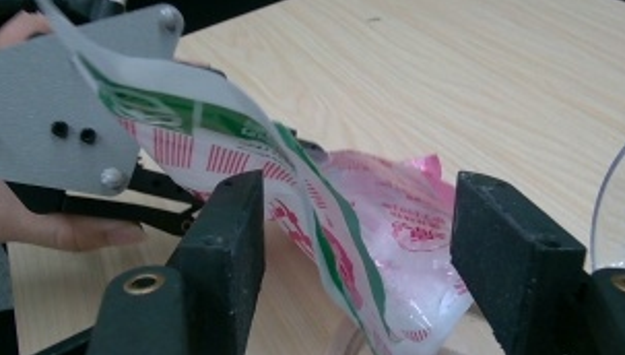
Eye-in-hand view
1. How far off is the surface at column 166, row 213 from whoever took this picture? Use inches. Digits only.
7.8
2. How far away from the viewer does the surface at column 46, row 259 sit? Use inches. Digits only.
11.8
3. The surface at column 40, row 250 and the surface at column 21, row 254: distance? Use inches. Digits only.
0.5
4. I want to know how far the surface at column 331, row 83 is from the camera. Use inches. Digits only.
15.9
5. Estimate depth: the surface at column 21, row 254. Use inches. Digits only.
12.0
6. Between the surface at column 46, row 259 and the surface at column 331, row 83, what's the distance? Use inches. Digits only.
10.2
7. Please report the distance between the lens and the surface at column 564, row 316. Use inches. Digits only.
2.8
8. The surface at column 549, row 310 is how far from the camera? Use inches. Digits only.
2.8
